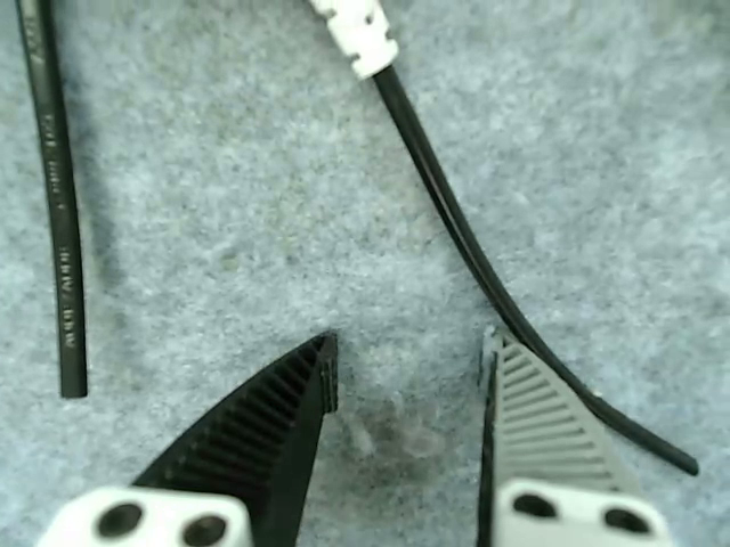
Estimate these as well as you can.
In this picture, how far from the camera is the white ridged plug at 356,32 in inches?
approximately 3.4 inches
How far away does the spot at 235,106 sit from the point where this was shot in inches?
approximately 4.0 inches
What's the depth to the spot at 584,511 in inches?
approximately 2.8 inches
